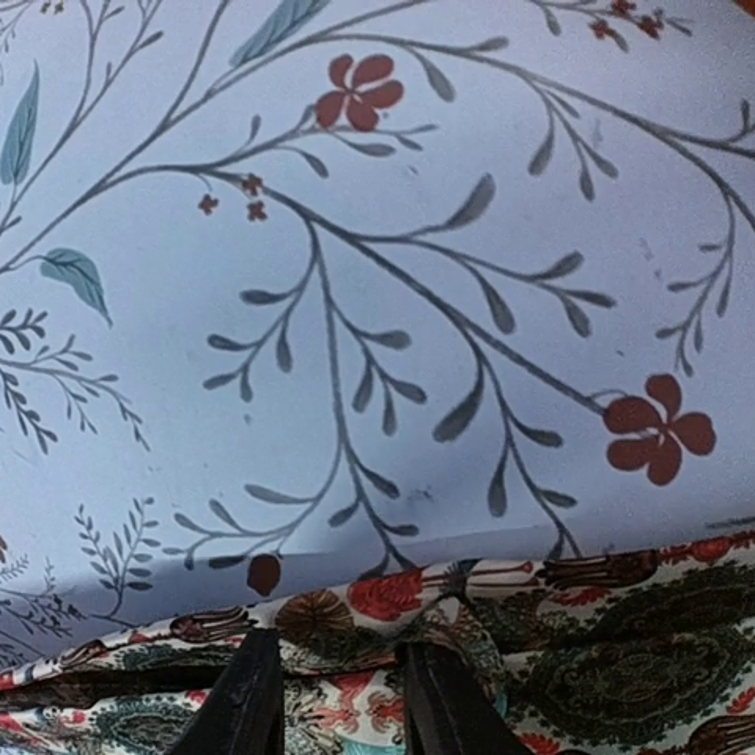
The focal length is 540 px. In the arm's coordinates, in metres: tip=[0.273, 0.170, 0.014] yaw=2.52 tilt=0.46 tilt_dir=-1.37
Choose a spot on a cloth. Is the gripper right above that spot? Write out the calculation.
Cloth: pixel (697, 648)
Going straight down, the gripper lands at: (345, 647)
Error right in the image: about 0.068 m
Error up in the image: about 0.003 m
Image right, in the arm's axes = (cos(yaw), sin(yaw)) = (cos(2.52), sin(2.52)) = (-0.813, 0.582)
Image up, in the arm's axes = (-sin(yaw), cos(yaw)) = (-0.582, -0.813)
Move = error right * image right + error up * image up = 0.068 * (-0.813, 0.582) + 0.003 * (-0.582, -0.813) = (-0.057, 0.037) m
New position = tip + move = (0.273, 0.170) + (-0.057, 0.037) = (0.216, 0.207) m
Distance to move = sqrt((-0.057)^2 + 0.037^2) = 0.068 m
Lined up (within 0.02 m)? 0.068 >= 0.02, so no
